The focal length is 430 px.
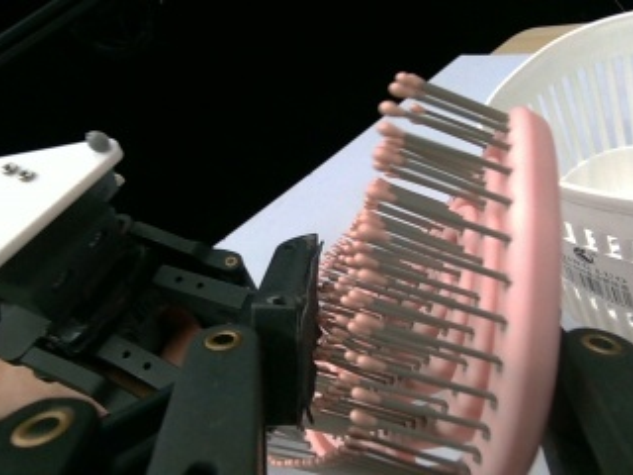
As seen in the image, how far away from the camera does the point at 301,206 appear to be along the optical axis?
1.473 feet

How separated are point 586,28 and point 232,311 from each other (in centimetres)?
20.9

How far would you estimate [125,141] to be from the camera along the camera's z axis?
92.6 cm

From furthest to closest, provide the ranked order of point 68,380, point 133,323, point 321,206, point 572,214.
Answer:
1. point 321,206
2. point 133,323
3. point 68,380
4. point 572,214

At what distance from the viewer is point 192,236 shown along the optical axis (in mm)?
1054

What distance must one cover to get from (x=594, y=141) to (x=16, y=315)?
0.285 metres

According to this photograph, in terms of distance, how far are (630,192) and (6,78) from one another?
95.9 cm

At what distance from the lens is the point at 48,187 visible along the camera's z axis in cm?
14.5

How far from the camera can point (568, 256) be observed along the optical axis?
153mm

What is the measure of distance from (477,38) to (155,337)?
3.980 feet

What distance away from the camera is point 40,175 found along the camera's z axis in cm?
14.8

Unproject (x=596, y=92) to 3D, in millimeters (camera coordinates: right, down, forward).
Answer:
(143, -74, 209)

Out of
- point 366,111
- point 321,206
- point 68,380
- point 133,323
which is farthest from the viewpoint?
point 366,111

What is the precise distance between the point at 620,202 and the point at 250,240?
0.367m

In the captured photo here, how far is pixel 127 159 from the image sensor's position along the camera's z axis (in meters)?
0.940

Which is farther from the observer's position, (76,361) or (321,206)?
(321,206)

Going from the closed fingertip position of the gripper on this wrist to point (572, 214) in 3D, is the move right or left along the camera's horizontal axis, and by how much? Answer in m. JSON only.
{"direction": "right", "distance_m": 0.069}

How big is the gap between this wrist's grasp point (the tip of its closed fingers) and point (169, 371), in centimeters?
9.8

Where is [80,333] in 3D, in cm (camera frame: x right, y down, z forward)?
(-8.9, 3.6, 16.7)

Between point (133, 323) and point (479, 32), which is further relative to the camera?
point (479, 32)

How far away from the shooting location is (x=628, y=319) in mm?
150

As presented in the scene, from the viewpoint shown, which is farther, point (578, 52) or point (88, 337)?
point (578, 52)

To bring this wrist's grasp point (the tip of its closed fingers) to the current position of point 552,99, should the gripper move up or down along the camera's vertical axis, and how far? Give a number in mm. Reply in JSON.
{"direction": "up", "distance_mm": 77}

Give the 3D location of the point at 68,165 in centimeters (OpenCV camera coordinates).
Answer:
(-8.3, -2.4, 14.9)

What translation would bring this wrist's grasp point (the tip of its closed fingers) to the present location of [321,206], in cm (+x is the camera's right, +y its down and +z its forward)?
(-1.0, -3.7, 31.6)

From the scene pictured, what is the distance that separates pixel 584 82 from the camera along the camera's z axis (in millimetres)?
208

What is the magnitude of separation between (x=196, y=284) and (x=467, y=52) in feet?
3.868
